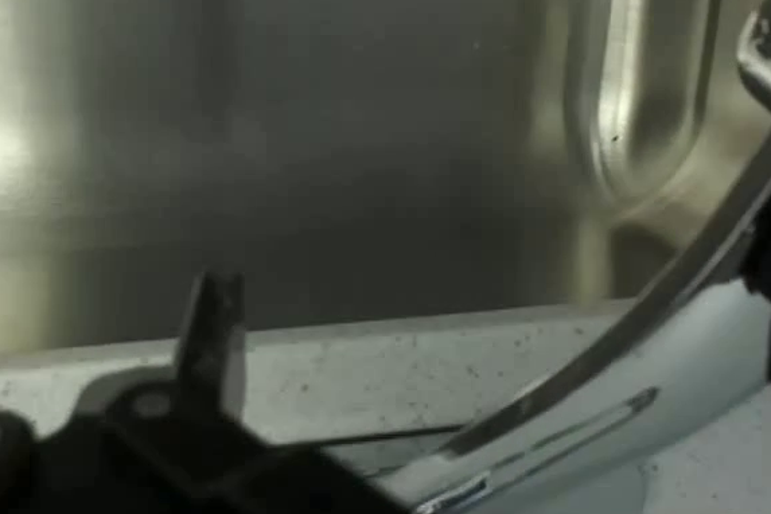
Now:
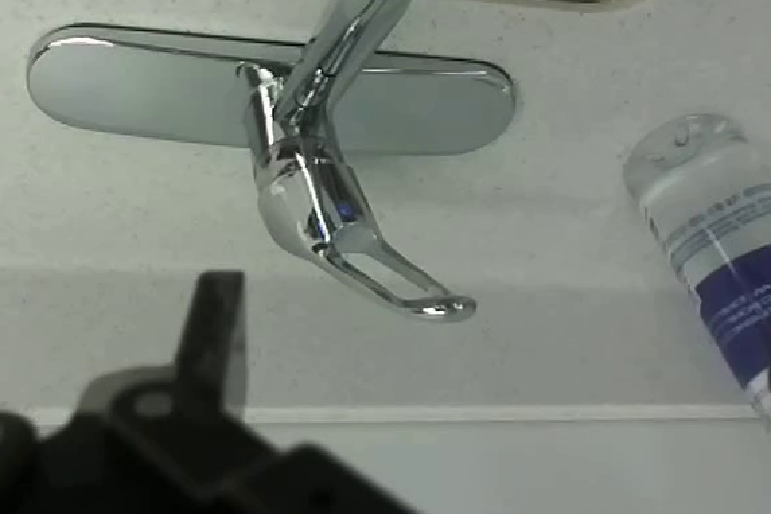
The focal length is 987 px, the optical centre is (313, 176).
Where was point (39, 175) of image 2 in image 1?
out of view
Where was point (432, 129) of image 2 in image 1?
out of view
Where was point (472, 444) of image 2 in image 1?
out of view
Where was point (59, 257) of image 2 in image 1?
out of view
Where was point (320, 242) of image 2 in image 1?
out of view
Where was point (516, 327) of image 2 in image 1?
out of view
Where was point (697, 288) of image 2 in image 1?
out of view
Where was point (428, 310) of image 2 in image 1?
out of view
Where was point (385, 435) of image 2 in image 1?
out of view
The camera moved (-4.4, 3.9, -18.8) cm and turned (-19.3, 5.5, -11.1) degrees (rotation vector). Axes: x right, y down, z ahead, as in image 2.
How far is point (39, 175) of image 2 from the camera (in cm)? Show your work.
Same point in image 1: out of view, so can't triangulate
Estimated depth: about 52.5 cm
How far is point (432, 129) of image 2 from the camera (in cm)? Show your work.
Same point in image 1: out of view, so can't triangulate
Estimated depth: about 54.1 cm
